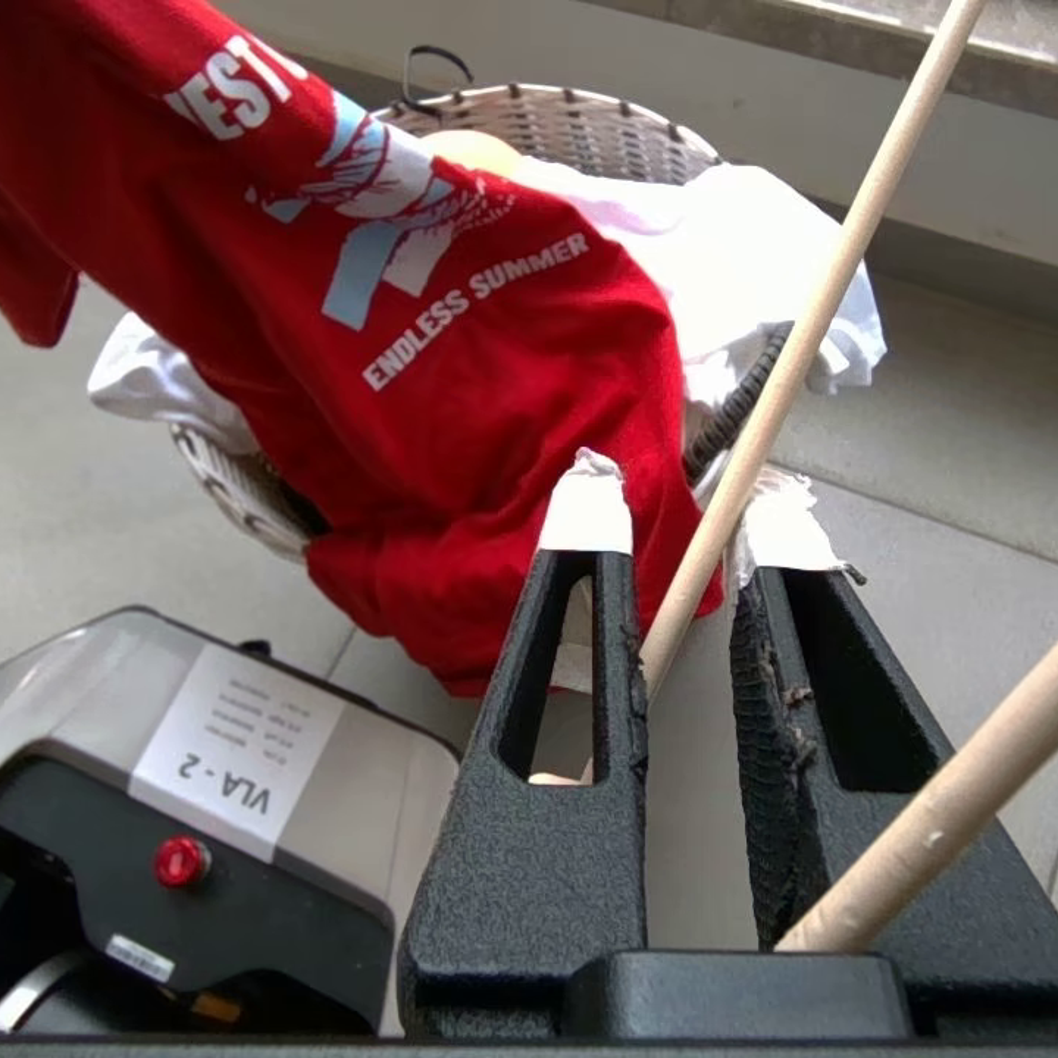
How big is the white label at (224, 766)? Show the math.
True size ≈ 9.6 cm
Edges: (196, 827), (272, 669)
Size in the image = sqrt((272 - 196)^2 + (827 - 669)^2) = 175 px
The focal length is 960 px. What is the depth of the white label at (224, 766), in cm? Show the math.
Distance = focal length * true size / size in the image = 960 * 9.6 / 175 = 52.7 cm
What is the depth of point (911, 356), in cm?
87.5
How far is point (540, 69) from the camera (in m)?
0.871
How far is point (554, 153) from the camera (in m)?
0.620
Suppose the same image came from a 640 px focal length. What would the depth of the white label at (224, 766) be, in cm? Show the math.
Distance = focal length * true size / size in the image = 640 * 9.6 / 175 = 35.1 cm
